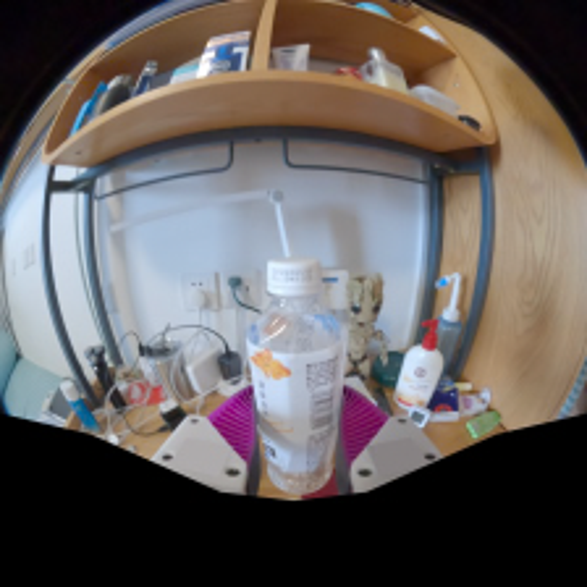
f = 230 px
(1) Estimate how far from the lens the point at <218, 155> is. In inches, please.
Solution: 16
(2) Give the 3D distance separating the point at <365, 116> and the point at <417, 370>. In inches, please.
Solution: 17
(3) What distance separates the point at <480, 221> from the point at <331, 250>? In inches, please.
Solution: 14
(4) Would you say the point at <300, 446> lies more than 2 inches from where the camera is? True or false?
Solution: true
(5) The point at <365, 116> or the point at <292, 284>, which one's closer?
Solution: point at <292, 284>
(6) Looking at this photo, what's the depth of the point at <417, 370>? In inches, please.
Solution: 13
